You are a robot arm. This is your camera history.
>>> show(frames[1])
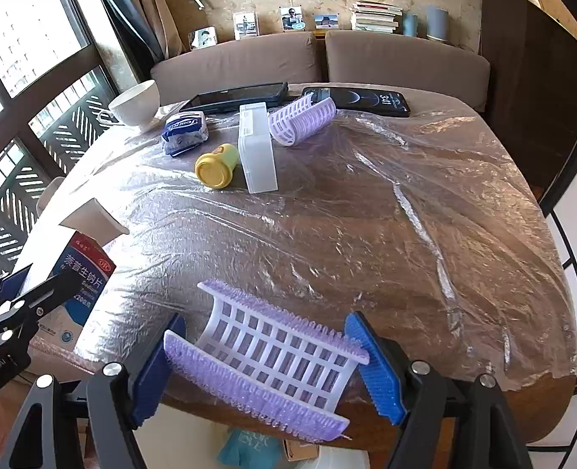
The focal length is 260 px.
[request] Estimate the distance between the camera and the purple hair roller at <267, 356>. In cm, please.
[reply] 8.7
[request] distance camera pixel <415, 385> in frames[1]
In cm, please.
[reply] 6.4
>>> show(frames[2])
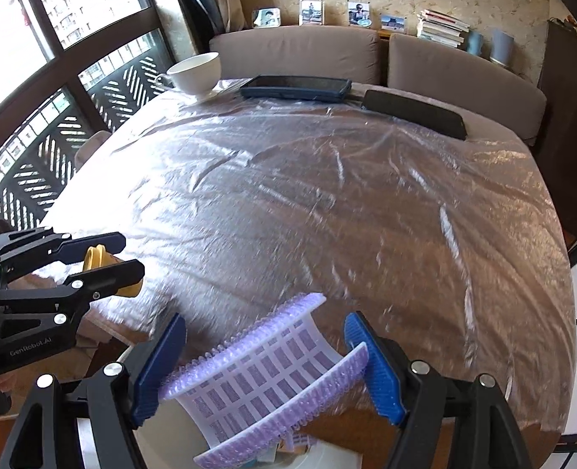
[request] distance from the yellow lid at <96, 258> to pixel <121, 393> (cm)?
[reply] 9.9
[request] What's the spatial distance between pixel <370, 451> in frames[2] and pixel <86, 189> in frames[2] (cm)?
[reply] 39.9
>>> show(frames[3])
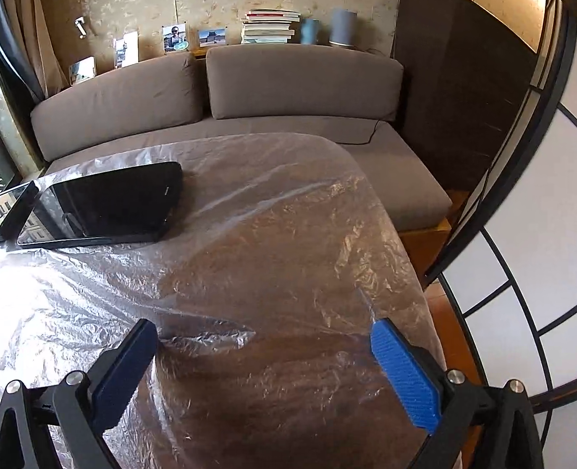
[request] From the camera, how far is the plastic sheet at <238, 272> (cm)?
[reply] 12.2
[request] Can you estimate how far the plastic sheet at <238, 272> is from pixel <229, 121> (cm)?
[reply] 108.8
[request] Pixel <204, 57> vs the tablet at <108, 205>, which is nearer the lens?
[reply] tablet at <108, 205>
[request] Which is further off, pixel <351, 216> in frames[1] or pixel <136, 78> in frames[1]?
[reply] pixel <136, 78> in frames[1]
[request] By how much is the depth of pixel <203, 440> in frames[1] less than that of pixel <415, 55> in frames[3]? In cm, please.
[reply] 66.3
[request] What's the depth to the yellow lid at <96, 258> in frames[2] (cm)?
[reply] 12.2
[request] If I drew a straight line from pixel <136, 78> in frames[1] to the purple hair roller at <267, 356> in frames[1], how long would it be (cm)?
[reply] 159.6
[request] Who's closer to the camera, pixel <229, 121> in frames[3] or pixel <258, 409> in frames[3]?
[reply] pixel <258, 409> in frames[3]
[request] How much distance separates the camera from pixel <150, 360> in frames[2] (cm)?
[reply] 7.0
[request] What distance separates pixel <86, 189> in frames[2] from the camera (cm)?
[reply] 26.4
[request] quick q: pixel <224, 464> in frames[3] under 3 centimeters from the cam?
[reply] nope
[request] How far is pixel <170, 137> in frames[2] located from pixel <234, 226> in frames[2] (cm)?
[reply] 19.1
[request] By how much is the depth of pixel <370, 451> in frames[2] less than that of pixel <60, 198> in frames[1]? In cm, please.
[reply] 19.2
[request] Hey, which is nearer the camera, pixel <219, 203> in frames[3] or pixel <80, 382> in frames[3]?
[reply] pixel <80, 382> in frames[3]
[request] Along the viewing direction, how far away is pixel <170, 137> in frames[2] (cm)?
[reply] 29.5
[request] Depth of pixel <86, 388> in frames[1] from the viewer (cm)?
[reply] 4.7
